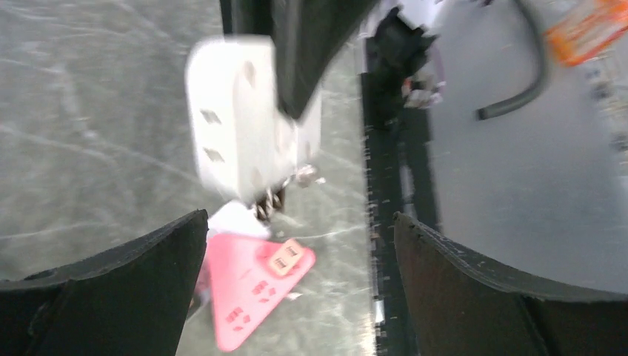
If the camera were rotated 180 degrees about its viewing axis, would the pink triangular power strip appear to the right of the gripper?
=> yes
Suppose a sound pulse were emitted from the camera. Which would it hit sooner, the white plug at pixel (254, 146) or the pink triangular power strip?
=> the white plug
